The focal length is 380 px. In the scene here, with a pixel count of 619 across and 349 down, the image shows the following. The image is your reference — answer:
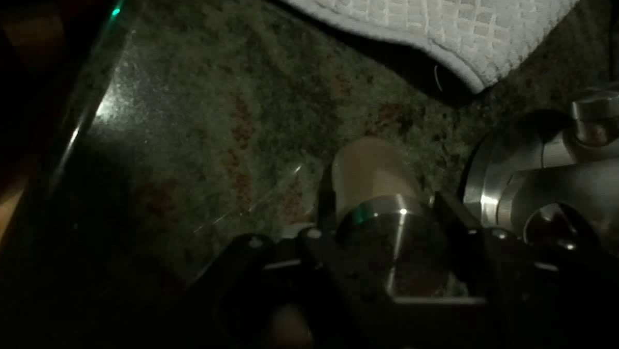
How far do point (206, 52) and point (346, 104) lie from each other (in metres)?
0.09

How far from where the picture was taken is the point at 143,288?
0.606 feet

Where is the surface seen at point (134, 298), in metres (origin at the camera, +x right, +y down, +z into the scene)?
(-0.084, 0.059, 0.183)

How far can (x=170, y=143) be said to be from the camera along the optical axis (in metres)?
0.20

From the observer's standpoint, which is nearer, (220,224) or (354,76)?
(220,224)

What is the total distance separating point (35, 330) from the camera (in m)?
0.16

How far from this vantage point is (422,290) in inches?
5.47

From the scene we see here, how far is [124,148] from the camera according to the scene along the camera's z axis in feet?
0.62

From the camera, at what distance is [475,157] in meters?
0.29

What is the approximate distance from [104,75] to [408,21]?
18.9 cm

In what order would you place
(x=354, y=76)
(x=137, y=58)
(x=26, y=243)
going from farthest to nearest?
(x=354, y=76) > (x=137, y=58) > (x=26, y=243)

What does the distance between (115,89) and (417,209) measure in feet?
0.51

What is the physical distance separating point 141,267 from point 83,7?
0.458ft

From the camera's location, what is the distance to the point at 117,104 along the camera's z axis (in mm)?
190

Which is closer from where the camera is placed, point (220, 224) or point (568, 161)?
point (220, 224)

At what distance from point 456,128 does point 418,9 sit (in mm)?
93

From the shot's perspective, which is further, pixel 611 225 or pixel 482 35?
pixel 482 35

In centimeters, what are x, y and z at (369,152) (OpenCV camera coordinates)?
(3.0, -1.1, 18.9)

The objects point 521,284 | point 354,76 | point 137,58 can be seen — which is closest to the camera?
point 521,284

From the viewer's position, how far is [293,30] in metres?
0.24

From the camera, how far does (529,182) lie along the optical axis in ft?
0.85

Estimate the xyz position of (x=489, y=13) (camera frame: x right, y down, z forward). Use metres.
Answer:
(0.133, -0.119, 0.280)

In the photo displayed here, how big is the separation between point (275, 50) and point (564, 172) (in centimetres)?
19.9
